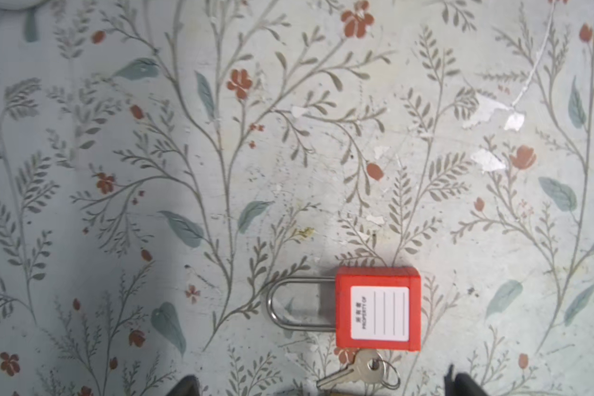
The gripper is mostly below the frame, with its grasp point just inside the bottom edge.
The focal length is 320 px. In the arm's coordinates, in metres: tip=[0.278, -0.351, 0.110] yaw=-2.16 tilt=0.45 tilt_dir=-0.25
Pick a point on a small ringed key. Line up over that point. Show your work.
Small ringed key: at (359, 372)
Spot straight below the gripper: (343, 305)
Error right in the picture ~ 0.009 m
Error up in the picture ~ -0.044 m
Picture right, in the arm's axes = (cos(yaw), sin(yaw)) = (cos(-2.16), sin(-2.16)) = (-0.556, -0.831)
Picture up, in the arm's axes = (-sin(yaw), cos(yaw)) = (0.831, -0.556)
Move = error right * picture right + error up * picture up = 0.009 * (-0.556, -0.831) + (-0.044) * (0.831, -0.556) = (-0.042, 0.017) m
Target = tip + move = (0.278, -0.351) + (-0.042, 0.017) = (0.236, -0.334) m
Length of the move = sqrt((-0.042)**2 + 0.017**2) = 0.045 m
Lined up to begin with (within 0.02 m)? 0.045 >= 0.02, so no
